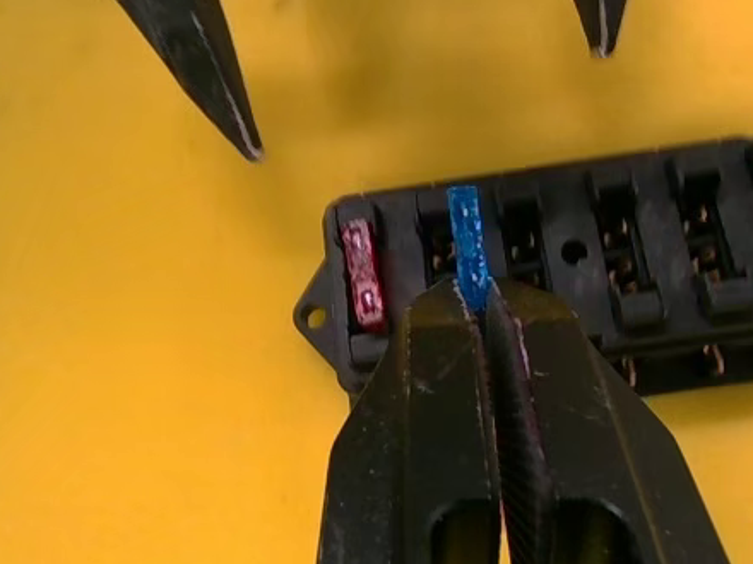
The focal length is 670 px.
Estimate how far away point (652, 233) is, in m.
0.121
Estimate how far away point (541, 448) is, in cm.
6.2
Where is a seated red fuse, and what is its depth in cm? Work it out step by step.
Position in the image: (361, 272)
Edge pixels: (355, 220), (373, 333)
Apparent span = sqrt((373 - 355)^2 + (333 - 220)^2) = 114 px
Real span ≈ 2.0 cm
Distance from the camera = focal length * real span / apparent span = 670 * 2.0 / 114 = 11.8 cm
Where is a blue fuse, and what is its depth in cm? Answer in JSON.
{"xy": [466, 241], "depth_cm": 10.5}
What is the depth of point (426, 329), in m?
0.077
